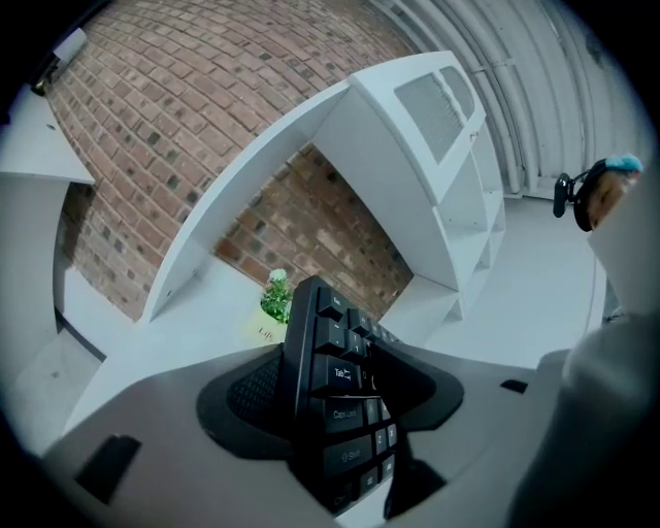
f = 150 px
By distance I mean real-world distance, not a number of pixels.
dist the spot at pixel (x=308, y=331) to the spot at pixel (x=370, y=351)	4.9 centimeters.
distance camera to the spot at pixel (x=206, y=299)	32.1 centimeters.
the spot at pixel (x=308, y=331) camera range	9.9 centimeters.
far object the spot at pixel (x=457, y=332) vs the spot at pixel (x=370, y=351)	The spot at pixel (x=457, y=332).
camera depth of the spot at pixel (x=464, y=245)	56.0 centimeters.
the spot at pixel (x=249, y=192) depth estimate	29.6 centimeters.
